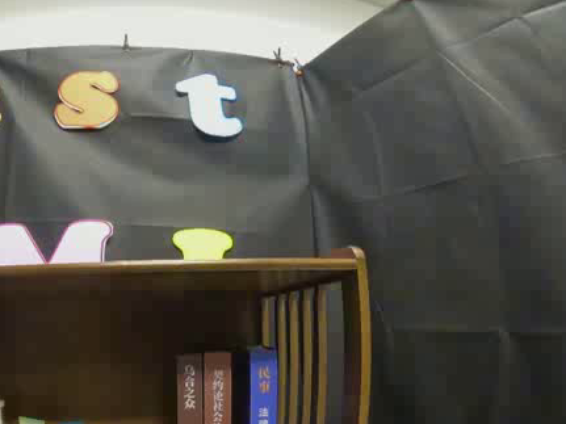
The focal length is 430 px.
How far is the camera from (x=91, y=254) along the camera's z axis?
105.4cm

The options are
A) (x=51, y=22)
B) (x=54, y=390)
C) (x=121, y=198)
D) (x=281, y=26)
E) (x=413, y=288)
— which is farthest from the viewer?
(x=281, y=26)

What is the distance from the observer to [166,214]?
1212 millimetres

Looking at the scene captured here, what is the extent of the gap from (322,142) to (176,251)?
708 mm

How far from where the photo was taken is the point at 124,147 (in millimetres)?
1273

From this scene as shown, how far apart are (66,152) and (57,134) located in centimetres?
9.1

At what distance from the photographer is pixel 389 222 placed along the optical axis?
46.96 inches

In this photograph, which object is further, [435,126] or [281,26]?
[281,26]

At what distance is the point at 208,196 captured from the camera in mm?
1300

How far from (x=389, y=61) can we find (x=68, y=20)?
1.245m

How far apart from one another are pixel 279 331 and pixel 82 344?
13.32 inches

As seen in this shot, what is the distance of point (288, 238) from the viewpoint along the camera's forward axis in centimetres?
134.6

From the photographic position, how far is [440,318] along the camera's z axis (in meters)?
0.936

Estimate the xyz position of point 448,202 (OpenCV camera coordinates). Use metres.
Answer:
(0.426, -0.052, 1.039)

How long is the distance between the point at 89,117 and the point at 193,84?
0.419m

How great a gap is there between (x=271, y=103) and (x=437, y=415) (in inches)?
50.52

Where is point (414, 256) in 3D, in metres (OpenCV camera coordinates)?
(0.343, 0.106, 1.073)

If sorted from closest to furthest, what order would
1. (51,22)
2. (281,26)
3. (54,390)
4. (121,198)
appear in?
(54,390) < (121,198) < (51,22) < (281,26)

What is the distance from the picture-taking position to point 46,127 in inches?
47.28

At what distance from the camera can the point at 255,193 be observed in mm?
1374

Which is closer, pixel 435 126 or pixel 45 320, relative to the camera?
pixel 45 320

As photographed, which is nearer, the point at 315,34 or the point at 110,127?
the point at 110,127

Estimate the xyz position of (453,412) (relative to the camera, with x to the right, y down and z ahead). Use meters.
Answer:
(0.418, 0.440, 0.803)
